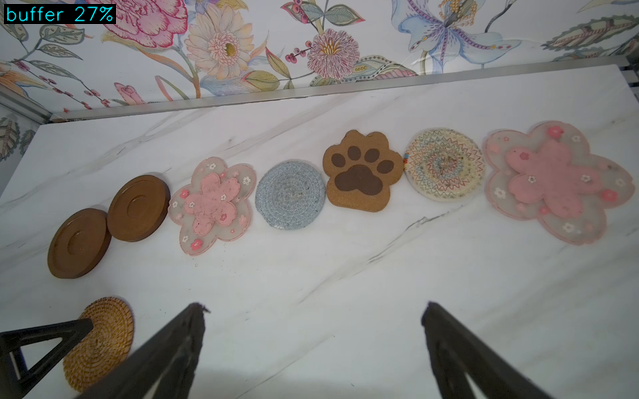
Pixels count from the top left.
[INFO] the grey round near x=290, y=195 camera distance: 33.8 centimetres
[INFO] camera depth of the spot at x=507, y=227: 27.4 centimetres
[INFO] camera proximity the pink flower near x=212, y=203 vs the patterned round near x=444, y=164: the patterned round
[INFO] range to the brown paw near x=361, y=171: 33.0 centimetres
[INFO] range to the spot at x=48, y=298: 35.8 centimetres
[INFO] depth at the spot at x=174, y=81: 45.7 centimetres
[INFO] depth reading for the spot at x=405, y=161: 32.4 centimetres
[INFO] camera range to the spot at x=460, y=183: 29.9 centimetres
